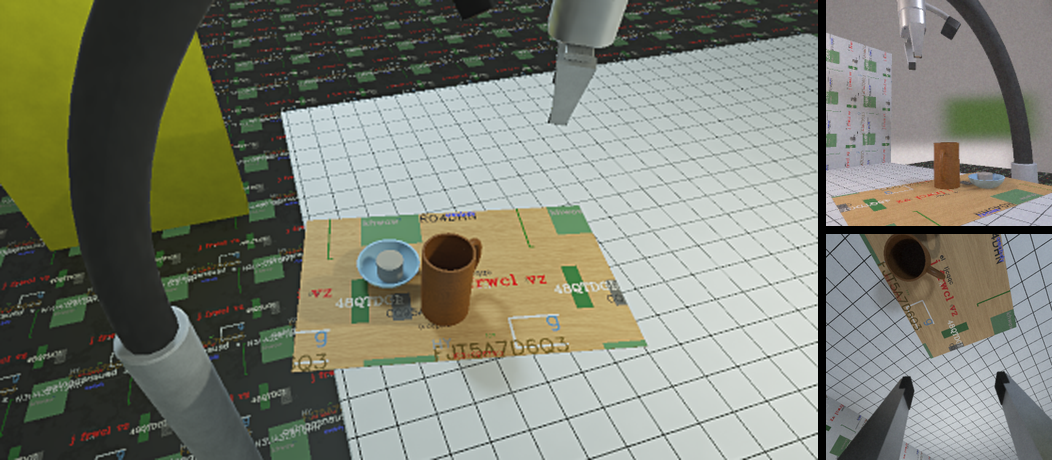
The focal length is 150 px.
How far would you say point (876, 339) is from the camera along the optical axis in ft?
1.40

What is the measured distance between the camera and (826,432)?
0.48m

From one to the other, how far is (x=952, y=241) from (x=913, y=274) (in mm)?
107

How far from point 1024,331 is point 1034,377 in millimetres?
202

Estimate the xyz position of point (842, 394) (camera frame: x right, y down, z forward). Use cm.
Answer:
(-32.9, 16.5, 53.5)

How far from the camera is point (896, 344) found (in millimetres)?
435

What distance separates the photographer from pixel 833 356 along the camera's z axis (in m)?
0.46

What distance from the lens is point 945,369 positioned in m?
0.48

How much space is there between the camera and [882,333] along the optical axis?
1.367ft

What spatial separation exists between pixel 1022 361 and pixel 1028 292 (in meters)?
0.22

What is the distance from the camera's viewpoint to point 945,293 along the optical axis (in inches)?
14.16

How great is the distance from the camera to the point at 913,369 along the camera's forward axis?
47.8 centimetres

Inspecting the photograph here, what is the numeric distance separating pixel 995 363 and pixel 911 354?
0.27 m

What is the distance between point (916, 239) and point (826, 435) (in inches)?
22.96

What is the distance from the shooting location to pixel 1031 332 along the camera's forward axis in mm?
409

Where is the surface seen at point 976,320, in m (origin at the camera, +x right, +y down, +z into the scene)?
(0.105, -0.072, 0.394)

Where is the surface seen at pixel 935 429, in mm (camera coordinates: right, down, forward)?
(-16, 364, 646)
